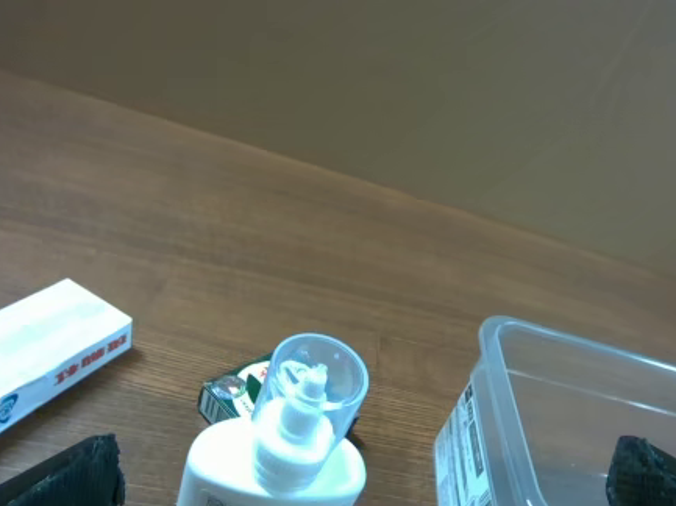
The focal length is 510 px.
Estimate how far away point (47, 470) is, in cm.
7.6
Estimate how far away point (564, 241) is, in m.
0.67
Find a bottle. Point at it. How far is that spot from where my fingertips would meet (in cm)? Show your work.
Where the fingertips would meet: at (364, 461), depth: about 9.5 cm
Bottle: at (275, 473), depth: about 15.3 cm
Forward = object depth - fingertip depth = 15.3 - 9.5 = 5.8 cm
Right of the fingertips: about -2.8 cm
Down from the fingertips: about 2.4 cm
Total distance = sqrt(forward^2 + right^2 + down^2) = sqrt(5.8^2 + (-2.8)^2 + 2.4^2) = 6.9 cm
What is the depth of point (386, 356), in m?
0.38
